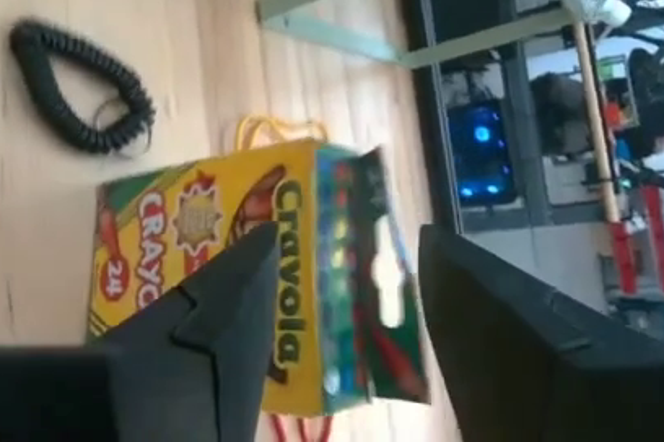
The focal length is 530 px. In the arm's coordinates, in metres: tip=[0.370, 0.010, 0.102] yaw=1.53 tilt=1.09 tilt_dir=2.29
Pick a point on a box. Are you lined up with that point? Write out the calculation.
Box: at (336, 283)
Spot straight below the gripper: (50, 268)
Gap right in the picture ≈ 0.028 m
Gap up in the picture ≈ -0.006 m
Picture right, in the arm's axes = (cos(yaw), sin(yaw)) = (cos(1.53), sin(1.53)) = (0.041, 0.999)
Picture up, in the arm's axes = (-sin(yaw), cos(yaw)) = (-0.999, 0.041)
Move = gap right × picture right + gap up × picture up = 0.028 × (0.041, 0.999) + (-0.006) × (-0.999, 0.041) = (0.007, 0.028) m
Target = tip + move = (0.370, 0.010) + (0.007, 0.028) = (0.377, 0.038) m
Distance to move = √(0.007² + 0.028²) = 0.029 m
Lined up (within 0.02 m)? 0.029 ≥ 0.02, so no
